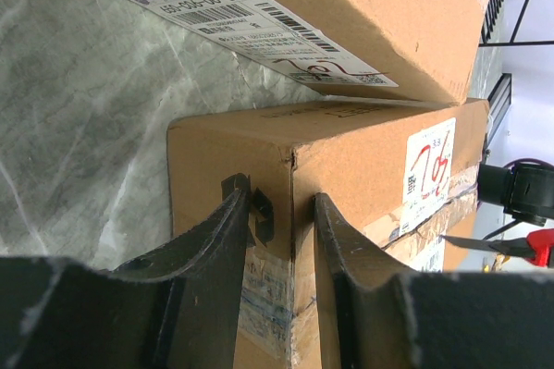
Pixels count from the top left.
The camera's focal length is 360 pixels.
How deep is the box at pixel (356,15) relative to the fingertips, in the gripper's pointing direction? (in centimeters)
The box at pixel (356,15): 3.8 cm.

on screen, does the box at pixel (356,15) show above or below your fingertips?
In the shot, the box at pixel (356,15) is above the fingertips.

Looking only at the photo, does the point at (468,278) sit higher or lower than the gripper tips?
The point at (468,278) is lower in the photo.

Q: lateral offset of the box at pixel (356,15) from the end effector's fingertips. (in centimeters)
2.7 cm right to line up with the box at pixel (356,15).

